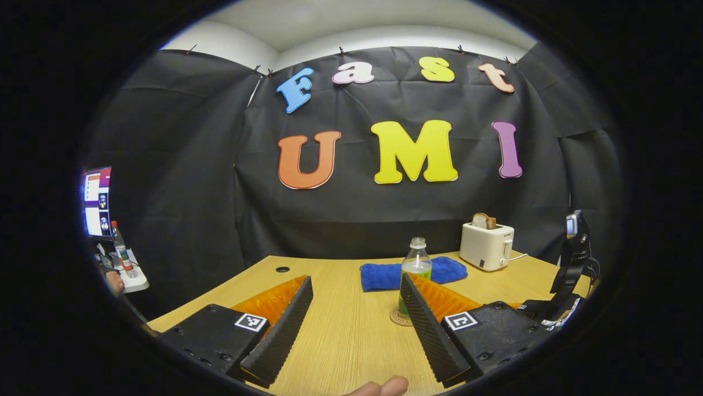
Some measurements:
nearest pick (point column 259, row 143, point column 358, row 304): point column 358, row 304
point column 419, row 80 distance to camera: 0.67 m
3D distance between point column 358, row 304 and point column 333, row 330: 0.11 m
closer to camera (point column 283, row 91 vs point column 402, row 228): point column 402, row 228
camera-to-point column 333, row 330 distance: 0.26 m
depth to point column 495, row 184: 0.60 m
